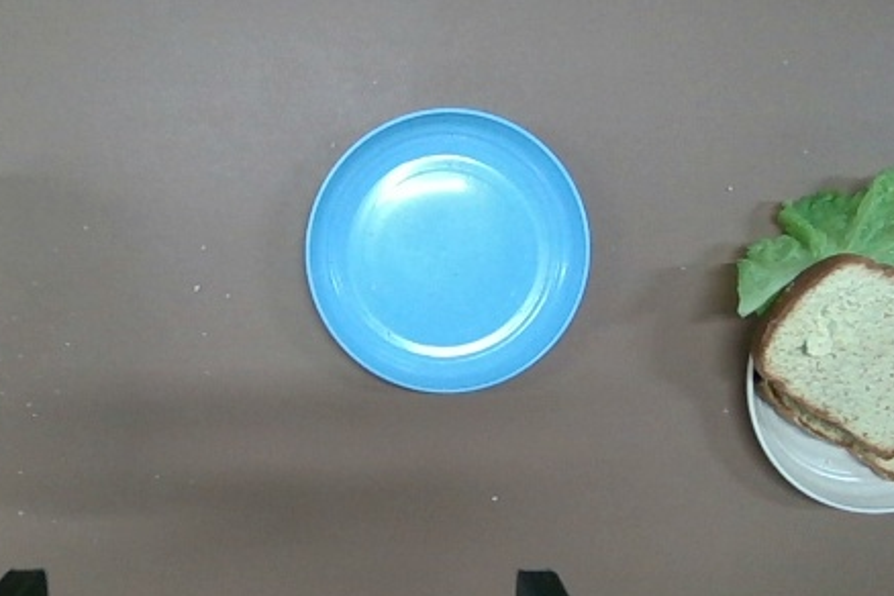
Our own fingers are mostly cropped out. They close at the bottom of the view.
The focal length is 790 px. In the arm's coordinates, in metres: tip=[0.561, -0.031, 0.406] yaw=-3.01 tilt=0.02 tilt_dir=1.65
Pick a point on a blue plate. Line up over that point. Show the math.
Blue plate: at (448, 247)
Going straight down, the gripper lands at: (322, 313)
Gap right in the picture: about 0.091 m
Gap up in the picture: about 0.043 m
Picture right, in the arm's axes = (cos(yaw), sin(yaw)) = (cos(-3.01), sin(-3.01)) = (-0.991, -0.131)
Picture up, in the arm's axes = (-sin(yaw), cos(yaw)) = (0.131, -0.991)
Move = gap right * picture right + gap up * picture up = 0.091 * (-0.991, -0.131) + 0.043 * (0.131, -0.991) = (-0.085, -0.055) m
Goal = tip + move = (0.561, -0.031) + (-0.085, -0.055) = (0.476, -0.086) m
Distance to move = sqrt((-0.085)^2 + (-0.055)^2) = 0.101 m
Lined up to begin with (within 0.02 m)? 0.101 >= 0.02, so no
